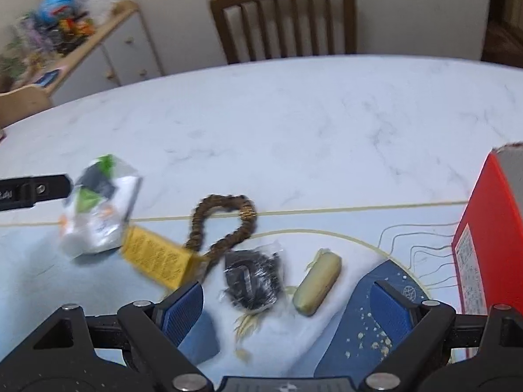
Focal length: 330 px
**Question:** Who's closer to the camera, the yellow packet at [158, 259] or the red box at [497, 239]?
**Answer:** The red box.

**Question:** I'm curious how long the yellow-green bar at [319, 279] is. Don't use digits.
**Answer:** Five centimetres.

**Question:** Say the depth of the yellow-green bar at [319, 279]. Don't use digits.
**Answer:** Twenty-four centimetres.

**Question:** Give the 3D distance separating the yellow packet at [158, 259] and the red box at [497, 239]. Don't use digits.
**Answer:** Twenty-four centimetres.

